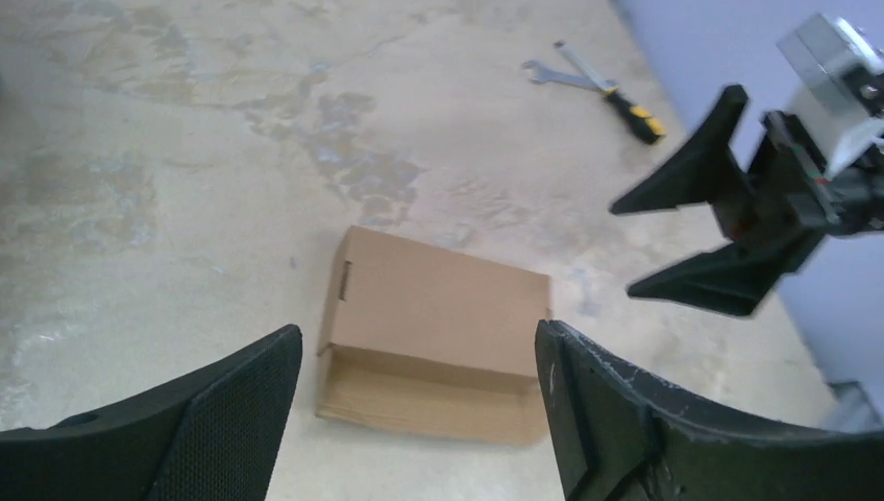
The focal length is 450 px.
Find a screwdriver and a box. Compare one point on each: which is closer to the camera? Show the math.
Screwdriver: pixel (645, 127), depth ~ 61.4 cm
Box: pixel (434, 312), depth ~ 33.8 cm
Compare the depths: 33.8 < 61.4
Answer: box
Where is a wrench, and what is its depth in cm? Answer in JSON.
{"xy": [544, 75], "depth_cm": 58.9}
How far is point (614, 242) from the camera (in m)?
0.530
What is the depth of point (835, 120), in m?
0.236
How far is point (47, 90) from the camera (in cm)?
32.9
